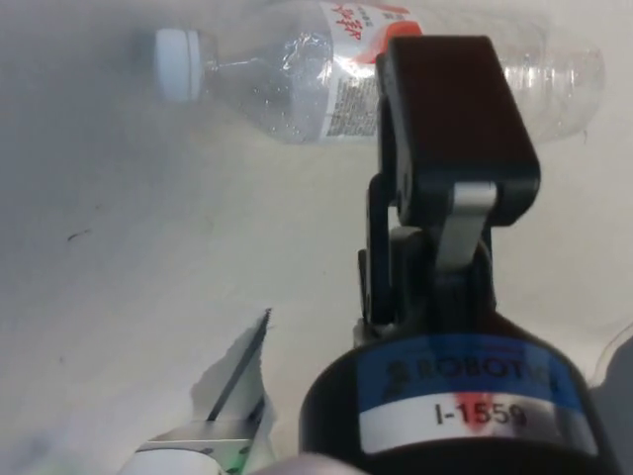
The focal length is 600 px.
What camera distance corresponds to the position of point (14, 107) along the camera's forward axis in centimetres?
30.2

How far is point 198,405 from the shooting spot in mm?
533

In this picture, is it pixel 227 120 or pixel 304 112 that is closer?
pixel 304 112

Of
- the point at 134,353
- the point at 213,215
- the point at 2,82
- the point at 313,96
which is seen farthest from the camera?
the point at 134,353

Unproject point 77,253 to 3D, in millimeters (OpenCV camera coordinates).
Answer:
(-150, 3, 378)

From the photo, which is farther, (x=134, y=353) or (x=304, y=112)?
(x=134, y=353)

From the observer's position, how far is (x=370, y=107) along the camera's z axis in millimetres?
279

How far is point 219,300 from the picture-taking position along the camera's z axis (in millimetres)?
442

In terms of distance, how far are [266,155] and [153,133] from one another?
0.067m

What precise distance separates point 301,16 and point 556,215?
0.290m

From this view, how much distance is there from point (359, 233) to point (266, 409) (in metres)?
0.186

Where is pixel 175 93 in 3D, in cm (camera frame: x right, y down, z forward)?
(-6.3, -6.9, 26.9)

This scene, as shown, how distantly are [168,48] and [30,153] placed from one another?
11.3 centimetres

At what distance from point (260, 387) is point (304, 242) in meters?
0.181

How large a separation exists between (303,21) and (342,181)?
0.139 m

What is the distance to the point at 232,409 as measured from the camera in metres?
0.557

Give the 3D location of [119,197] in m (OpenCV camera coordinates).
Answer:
(-0.117, -0.030, 0.356)

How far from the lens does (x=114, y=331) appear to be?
437mm

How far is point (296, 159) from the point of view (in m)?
0.369

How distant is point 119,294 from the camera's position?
1.351 ft

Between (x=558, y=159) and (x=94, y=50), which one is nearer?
(x=94, y=50)

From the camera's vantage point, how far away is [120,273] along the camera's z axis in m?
0.399

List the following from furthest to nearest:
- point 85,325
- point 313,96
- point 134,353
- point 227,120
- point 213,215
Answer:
1. point 134,353
2. point 85,325
3. point 213,215
4. point 227,120
5. point 313,96
